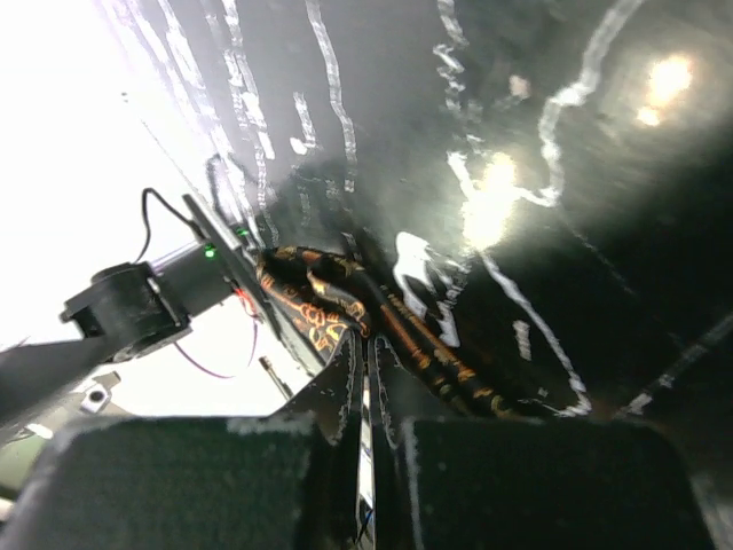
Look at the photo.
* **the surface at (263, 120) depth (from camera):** 0.155 metres
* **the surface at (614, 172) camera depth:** 0.055 metres
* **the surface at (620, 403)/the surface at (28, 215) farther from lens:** the surface at (28, 215)
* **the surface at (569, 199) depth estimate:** 0.063 metres
